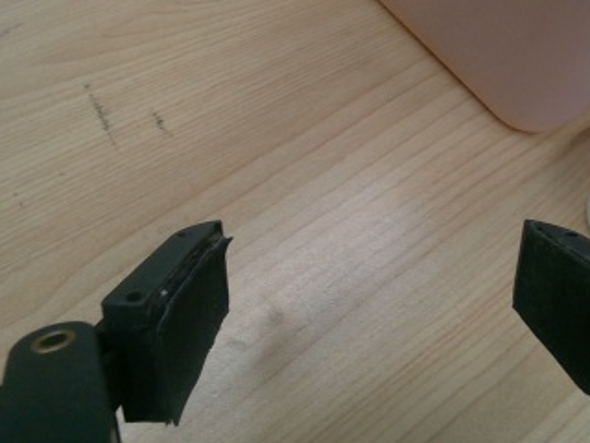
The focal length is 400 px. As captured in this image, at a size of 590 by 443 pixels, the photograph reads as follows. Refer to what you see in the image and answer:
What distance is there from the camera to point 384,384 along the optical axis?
13.4 centimetres

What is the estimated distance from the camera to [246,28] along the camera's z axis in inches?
7.94

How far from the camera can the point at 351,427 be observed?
13.0cm

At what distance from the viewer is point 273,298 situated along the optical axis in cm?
14.9

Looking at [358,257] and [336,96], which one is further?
[336,96]

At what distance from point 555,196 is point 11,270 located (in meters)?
0.216

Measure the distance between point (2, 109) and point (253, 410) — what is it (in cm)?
17.2

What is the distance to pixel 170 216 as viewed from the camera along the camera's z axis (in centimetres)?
16.4

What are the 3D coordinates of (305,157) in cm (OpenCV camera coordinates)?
(0.5, -2.7, 17.1)

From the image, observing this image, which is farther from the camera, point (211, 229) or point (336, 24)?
point (336, 24)

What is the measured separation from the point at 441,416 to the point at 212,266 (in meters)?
0.096

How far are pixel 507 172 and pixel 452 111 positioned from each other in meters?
0.037

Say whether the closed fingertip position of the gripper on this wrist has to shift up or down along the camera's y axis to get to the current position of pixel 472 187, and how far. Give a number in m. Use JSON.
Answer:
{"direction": "up", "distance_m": 0.022}

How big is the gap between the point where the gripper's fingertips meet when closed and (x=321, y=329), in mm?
45

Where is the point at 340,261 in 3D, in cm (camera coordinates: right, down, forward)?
(1.8, 1.5, 15.2)

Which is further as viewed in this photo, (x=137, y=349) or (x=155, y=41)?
(x=155, y=41)

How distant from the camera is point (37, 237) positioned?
16.5 centimetres

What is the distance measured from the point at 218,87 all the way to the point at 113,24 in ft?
0.227

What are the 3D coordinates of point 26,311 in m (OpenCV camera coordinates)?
(-0.097, 0.033, 0.154)

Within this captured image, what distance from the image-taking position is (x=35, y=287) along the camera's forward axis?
15.7 centimetres

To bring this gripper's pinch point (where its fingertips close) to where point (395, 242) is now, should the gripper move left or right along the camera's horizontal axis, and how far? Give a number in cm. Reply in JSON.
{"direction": "right", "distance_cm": 2.0}

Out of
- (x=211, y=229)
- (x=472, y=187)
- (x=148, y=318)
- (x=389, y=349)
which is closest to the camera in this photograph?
(x=148, y=318)

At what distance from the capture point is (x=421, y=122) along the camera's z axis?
173 millimetres

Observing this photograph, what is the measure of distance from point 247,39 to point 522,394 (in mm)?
192

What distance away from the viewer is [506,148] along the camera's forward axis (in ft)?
0.543

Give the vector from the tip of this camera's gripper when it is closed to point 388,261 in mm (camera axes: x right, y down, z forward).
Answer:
(16, 8, 38)

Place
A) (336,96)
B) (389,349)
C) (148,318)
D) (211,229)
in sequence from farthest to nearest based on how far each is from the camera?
1. (336,96)
2. (389,349)
3. (211,229)
4. (148,318)
